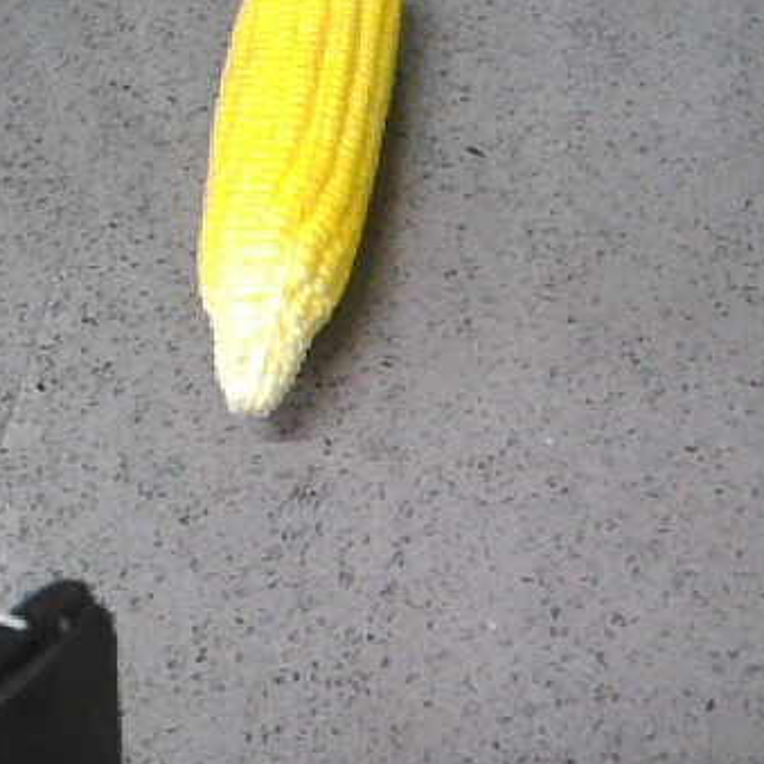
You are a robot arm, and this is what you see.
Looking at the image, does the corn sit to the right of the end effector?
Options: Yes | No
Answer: No
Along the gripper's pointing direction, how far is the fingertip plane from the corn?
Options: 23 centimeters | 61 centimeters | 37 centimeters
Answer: 23 centimeters
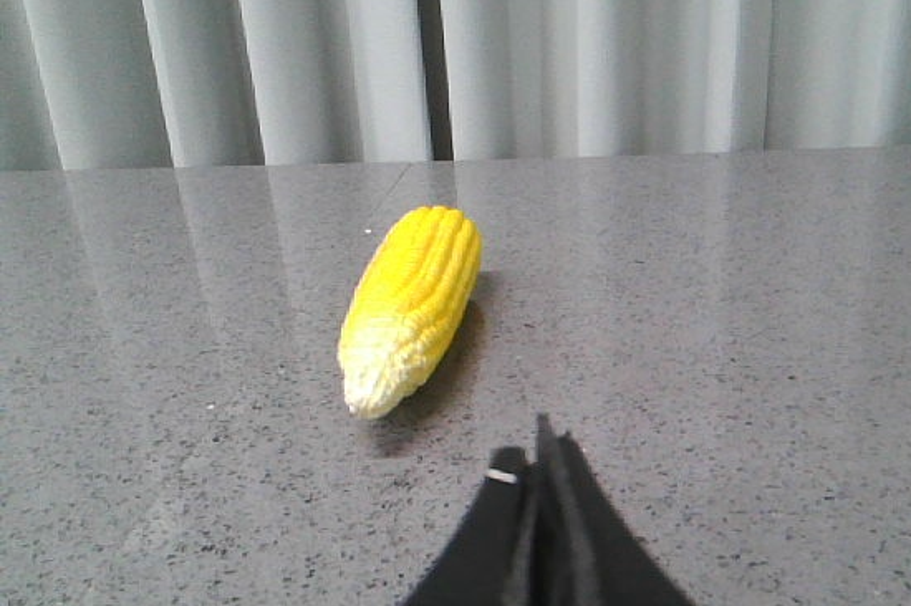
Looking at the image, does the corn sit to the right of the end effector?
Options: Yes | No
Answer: No
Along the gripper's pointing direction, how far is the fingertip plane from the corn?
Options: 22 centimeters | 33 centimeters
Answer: 22 centimeters
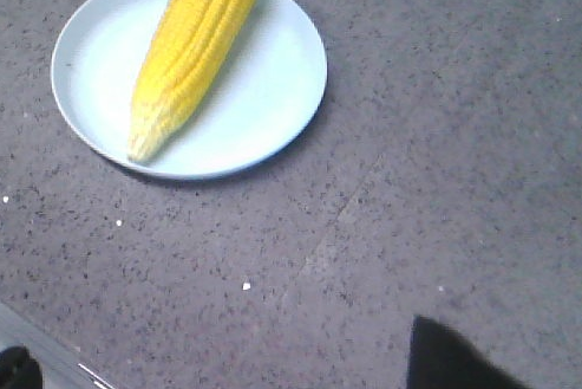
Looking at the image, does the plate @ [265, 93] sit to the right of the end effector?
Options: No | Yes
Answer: Yes
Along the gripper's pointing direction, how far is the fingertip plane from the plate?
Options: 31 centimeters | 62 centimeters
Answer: 31 centimeters
